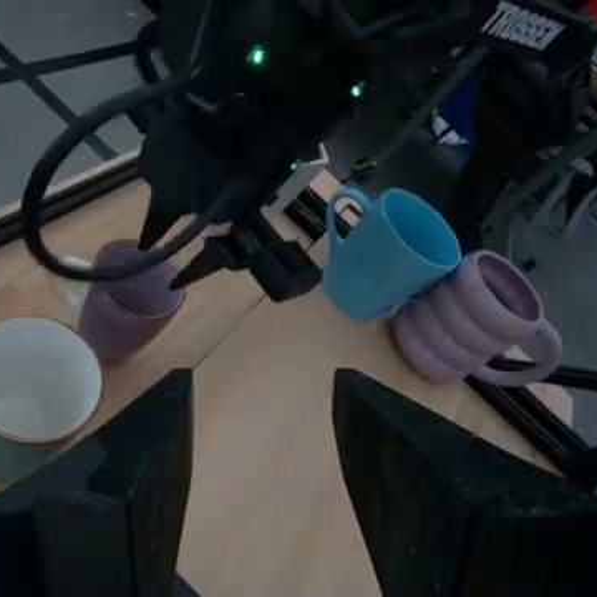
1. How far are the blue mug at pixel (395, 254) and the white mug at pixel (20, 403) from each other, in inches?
12.2 inches
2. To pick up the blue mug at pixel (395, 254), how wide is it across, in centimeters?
11.1 centimeters
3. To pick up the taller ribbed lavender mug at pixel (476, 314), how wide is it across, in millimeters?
119 millimeters
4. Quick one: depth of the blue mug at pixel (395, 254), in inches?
17.5 inches
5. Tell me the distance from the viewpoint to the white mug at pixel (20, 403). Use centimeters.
34.6 centimeters
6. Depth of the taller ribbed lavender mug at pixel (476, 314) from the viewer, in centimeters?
44.2 centimeters
